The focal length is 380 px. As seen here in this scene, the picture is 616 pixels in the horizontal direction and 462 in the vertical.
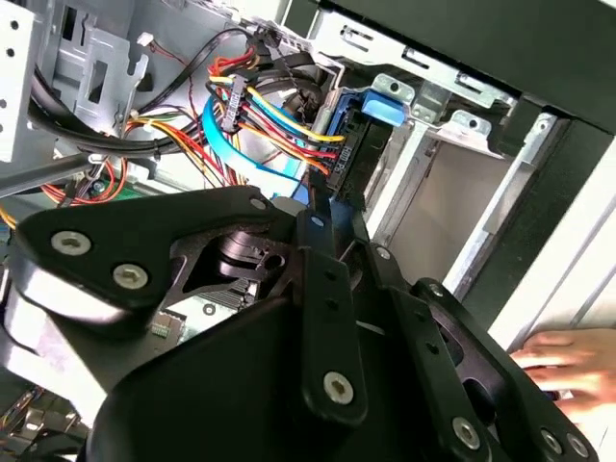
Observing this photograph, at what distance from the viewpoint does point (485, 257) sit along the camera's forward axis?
161 mm

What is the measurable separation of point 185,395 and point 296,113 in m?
0.255

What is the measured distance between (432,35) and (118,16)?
226mm

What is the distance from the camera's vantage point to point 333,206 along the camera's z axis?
0.496 feet

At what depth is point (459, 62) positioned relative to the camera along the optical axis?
0.138 metres

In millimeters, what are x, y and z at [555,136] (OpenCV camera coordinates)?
(97, -36, 147)

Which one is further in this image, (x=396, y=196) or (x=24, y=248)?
(x=396, y=196)

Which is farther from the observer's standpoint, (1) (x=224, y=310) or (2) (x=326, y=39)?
(1) (x=224, y=310)

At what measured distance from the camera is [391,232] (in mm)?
341

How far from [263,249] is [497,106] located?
0.112 m

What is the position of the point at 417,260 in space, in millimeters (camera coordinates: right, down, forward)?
(78, 22, 267)

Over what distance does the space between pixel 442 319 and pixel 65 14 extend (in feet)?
1.064

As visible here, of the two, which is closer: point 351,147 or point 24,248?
point 24,248

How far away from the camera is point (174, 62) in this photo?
0.971ft

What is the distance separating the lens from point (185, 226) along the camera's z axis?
3.43 inches

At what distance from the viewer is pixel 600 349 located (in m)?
0.343

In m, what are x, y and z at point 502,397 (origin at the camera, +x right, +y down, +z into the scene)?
(0.047, 0.041, 0.091)

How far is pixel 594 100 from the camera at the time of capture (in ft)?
0.459

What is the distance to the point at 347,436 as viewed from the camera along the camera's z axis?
0.061 m

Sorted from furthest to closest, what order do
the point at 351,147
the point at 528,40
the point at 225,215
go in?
the point at 351,147 → the point at 528,40 → the point at 225,215

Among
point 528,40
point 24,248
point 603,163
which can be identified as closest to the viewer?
point 24,248

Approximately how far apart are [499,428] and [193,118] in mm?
271
